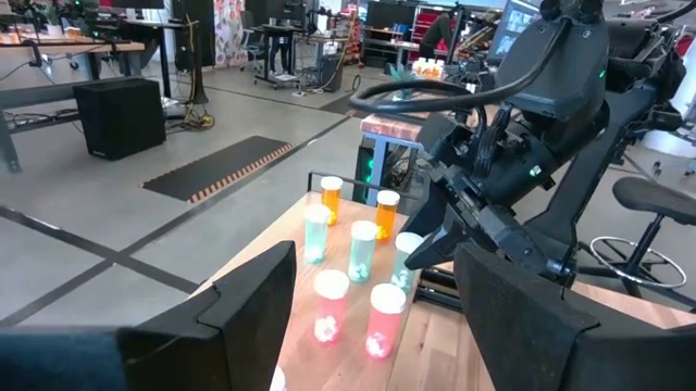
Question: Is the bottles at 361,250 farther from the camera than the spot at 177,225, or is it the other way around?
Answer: The spot at 177,225.

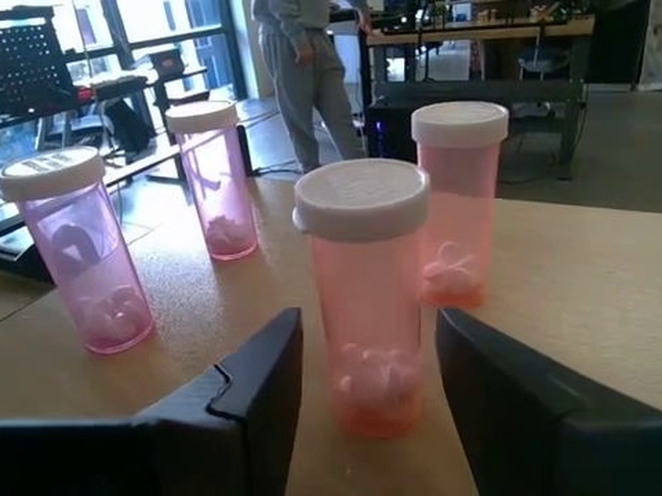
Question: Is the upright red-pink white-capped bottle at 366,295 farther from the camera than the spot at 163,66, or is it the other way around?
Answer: The spot at 163,66.

